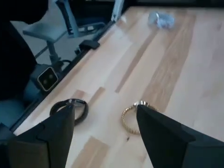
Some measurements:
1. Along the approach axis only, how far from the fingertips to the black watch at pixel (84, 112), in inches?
It's 5.6 in.
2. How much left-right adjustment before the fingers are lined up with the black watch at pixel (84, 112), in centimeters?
For the black watch at pixel (84, 112): 2.3 cm to the left.
